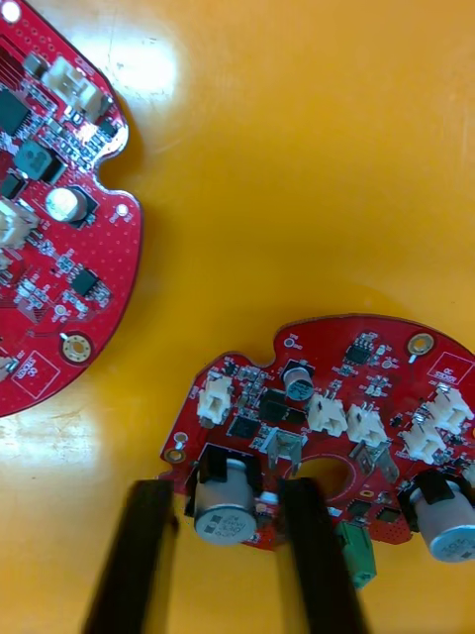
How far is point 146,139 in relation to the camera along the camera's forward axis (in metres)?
0.09

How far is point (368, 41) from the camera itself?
0.08 m

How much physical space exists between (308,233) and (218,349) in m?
0.04

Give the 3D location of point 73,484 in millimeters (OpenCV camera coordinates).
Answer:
(-46, 53, 115)

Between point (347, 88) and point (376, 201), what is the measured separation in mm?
26

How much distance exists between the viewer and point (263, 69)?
3.27 inches

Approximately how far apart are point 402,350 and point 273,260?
38mm

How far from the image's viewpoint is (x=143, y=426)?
4.33 inches

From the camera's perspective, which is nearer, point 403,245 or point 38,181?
point 38,181

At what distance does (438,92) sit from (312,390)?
0.07m

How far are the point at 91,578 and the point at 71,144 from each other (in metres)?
0.13

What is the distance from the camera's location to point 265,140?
0.09m

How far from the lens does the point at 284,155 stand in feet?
0.29

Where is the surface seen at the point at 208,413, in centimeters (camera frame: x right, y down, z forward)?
(-0.5, 2.6, 9.5)

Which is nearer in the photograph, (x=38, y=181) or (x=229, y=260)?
(x=38, y=181)

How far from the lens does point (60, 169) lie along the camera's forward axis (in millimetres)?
75

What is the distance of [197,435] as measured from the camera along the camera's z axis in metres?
0.10

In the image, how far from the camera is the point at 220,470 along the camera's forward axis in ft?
0.33

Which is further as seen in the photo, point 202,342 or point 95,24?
point 202,342

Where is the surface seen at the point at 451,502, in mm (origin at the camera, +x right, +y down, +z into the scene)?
(61, 53, 104)

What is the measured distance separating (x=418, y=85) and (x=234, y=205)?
0.05m
